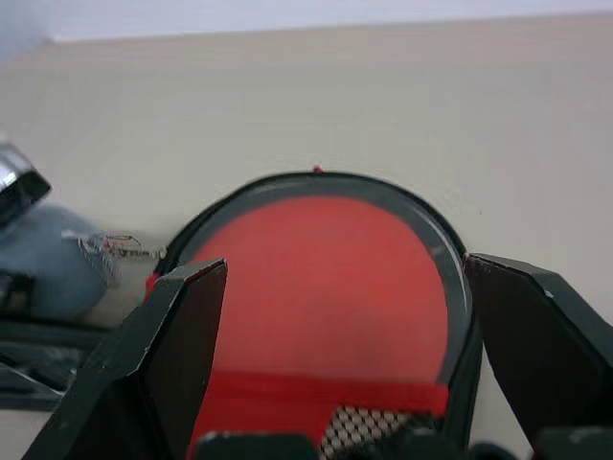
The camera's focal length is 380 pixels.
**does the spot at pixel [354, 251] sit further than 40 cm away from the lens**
No

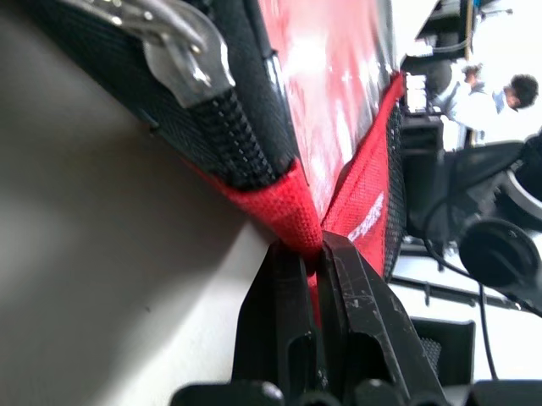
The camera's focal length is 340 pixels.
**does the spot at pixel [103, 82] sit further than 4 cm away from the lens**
Yes

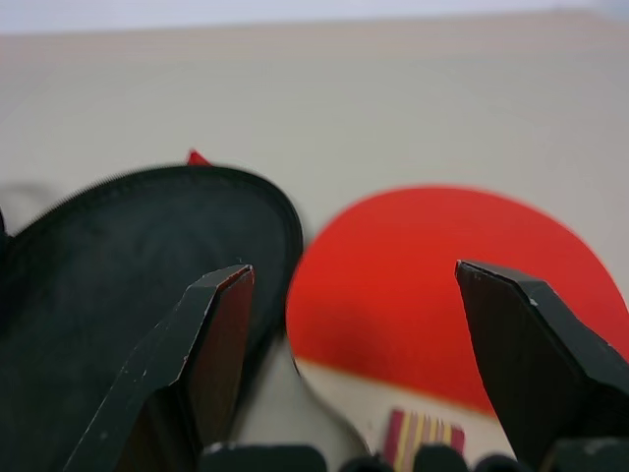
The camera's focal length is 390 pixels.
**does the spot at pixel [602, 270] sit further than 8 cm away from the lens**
Yes

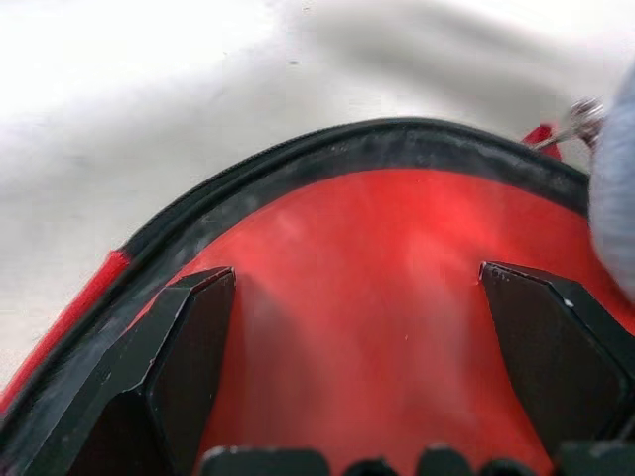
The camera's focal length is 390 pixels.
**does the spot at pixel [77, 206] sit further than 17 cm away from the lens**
No

